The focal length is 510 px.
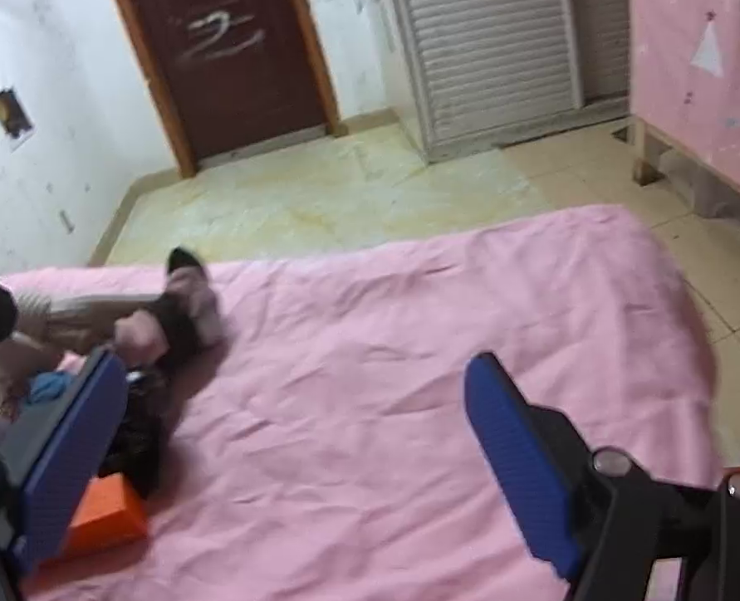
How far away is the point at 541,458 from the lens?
3.29 inches

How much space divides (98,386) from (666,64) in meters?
1.681

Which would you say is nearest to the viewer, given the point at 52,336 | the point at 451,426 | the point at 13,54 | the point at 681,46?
the point at 451,426

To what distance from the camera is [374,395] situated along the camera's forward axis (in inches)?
9.81

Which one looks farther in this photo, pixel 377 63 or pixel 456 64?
pixel 377 63

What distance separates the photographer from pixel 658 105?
54.03 inches

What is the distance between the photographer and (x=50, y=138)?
174.2 centimetres

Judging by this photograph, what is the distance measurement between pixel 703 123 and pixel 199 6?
2.237 m

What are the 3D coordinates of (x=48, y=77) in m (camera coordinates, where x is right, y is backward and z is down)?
(-1.395, -1.759, -0.955)

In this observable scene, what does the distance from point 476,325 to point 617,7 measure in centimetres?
230.0

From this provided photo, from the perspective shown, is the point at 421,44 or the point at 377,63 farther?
the point at 377,63

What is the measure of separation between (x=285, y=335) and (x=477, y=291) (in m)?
0.114

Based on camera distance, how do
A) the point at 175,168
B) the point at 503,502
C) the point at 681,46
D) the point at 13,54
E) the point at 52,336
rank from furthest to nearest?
the point at 175,168
the point at 13,54
the point at 681,46
the point at 52,336
the point at 503,502

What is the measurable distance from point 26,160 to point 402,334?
1.882m

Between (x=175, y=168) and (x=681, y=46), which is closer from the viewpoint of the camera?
(x=681, y=46)

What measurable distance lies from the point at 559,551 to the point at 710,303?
4.694ft

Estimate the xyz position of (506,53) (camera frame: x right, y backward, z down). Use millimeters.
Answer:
(589, -1872, -982)

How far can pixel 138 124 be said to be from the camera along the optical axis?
2369 mm

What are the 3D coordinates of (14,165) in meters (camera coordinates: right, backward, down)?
(-1.258, -1.454, -0.453)

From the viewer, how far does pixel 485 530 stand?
0.599ft

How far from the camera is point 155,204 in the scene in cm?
240.0

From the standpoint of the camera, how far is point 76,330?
0.914 feet

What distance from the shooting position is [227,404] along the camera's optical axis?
26.2 centimetres
